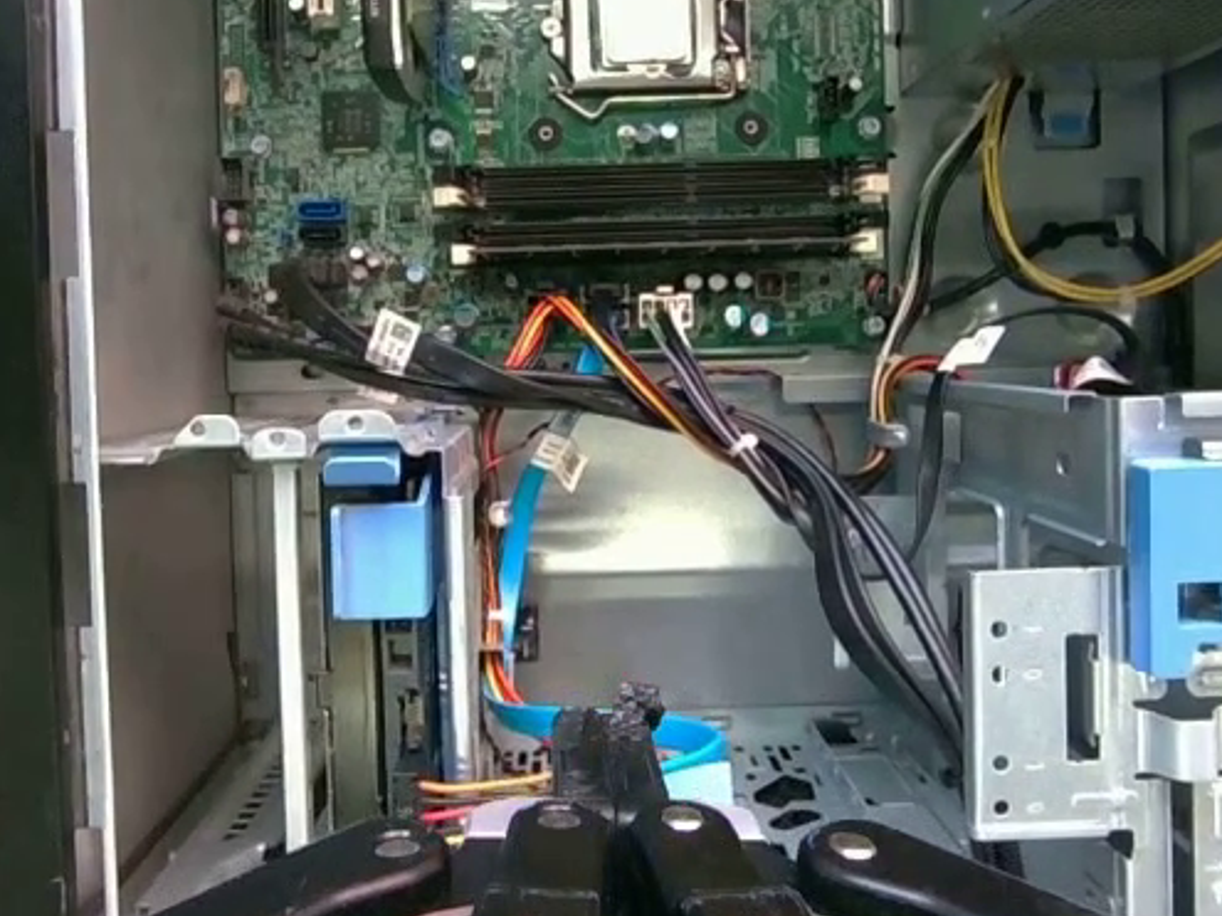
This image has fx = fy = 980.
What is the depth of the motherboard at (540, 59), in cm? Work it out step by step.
Real span ≈ 24.4 cm
Endpoints: (220, 59), (882, 59)
Span in the image = 882 - 220 = 662 px
Depth = focal length · real span / span in the image = 980 · 24.4 / 662 = 36.1 cm
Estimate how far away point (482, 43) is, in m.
0.359
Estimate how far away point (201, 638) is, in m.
0.331
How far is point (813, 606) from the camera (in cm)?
37.9
